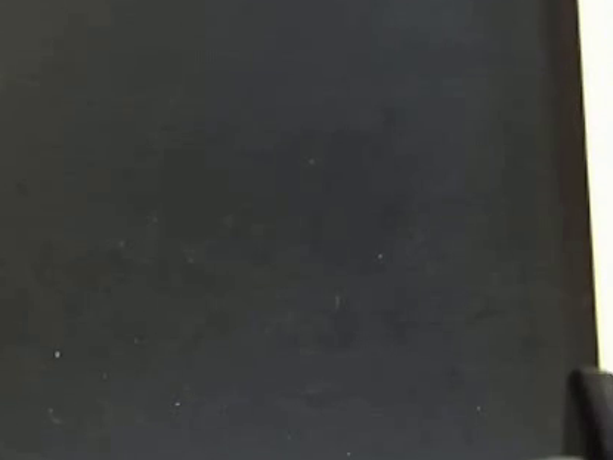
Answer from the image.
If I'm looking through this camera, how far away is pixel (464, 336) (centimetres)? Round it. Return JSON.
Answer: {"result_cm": 47}
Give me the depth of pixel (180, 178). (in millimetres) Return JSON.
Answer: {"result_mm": 456}
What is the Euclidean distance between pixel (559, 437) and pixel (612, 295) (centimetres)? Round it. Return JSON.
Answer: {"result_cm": 9}
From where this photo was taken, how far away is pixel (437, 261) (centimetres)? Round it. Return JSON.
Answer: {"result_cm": 46}
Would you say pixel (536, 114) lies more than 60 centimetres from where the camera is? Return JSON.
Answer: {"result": false}
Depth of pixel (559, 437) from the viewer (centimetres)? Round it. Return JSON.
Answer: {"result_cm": 49}
